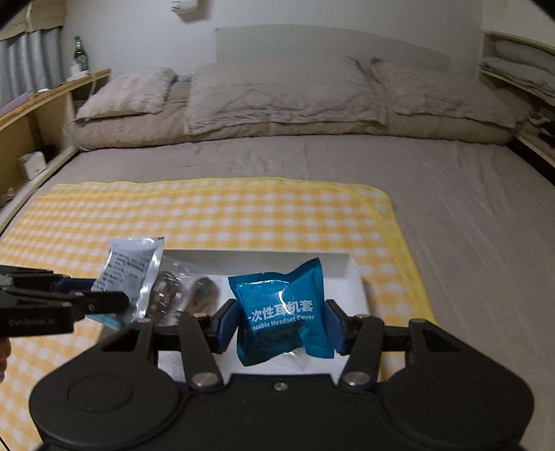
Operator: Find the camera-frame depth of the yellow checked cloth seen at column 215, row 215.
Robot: Around 48.4 cm.
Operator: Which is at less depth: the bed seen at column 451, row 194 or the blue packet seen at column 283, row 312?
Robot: It's the blue packet.
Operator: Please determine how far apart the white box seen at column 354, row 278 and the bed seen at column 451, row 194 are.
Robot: roughly 42.8 cm
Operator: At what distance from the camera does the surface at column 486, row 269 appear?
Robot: Close to 36.5 cm.
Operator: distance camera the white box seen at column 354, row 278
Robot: The camera is 32.7 cm from the white box seen at column 354, row 278.
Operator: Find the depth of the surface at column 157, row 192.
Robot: 55.3 cm, roughly.
